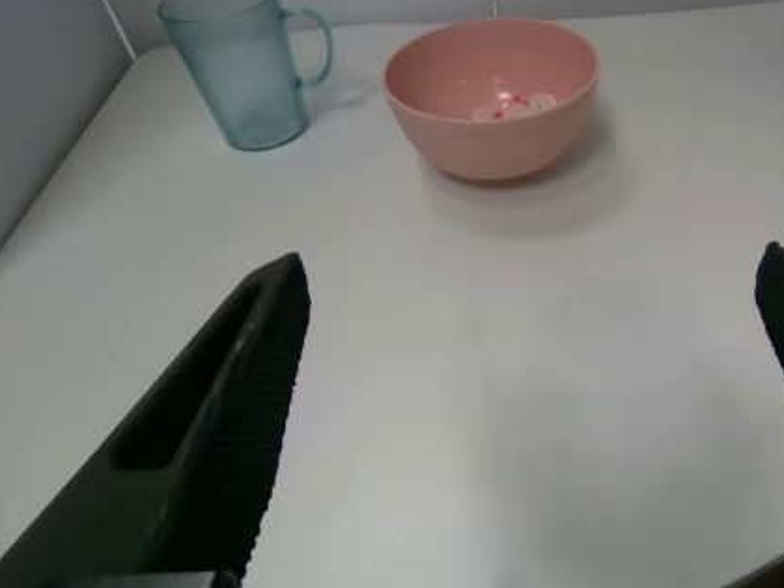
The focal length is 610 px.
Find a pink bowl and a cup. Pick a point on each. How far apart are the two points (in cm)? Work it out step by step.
Pink bowl: at (482, 66), depth ≈ 46.8 cm
Cup: at (254, 70), depth ≈ 43.6 cm
Offset in the image plane ≈ 16.6 cm
Depth offset = 46.8 - 43.6 = 3.2 cm
Distance = sqrt(offset in the image plane^2 + depth offset^2) = sqrt(16.6^2 + 3.2^2) = 16.9 cm
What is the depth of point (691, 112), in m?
0.480
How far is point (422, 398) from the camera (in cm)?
31.1
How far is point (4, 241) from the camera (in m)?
0.434
